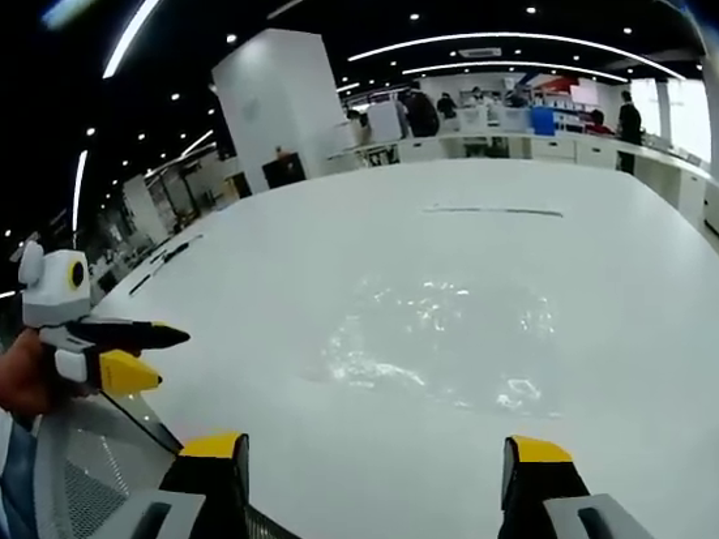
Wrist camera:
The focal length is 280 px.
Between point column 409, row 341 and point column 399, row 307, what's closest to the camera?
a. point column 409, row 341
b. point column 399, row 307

a.

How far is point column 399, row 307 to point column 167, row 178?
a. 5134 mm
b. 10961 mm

a.

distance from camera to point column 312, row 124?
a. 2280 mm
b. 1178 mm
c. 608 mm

a.

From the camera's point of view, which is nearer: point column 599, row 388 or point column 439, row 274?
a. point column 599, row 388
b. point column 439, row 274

a.

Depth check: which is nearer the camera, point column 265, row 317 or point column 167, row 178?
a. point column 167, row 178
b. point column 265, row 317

b.

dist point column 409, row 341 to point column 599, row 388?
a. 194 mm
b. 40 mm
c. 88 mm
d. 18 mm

a.

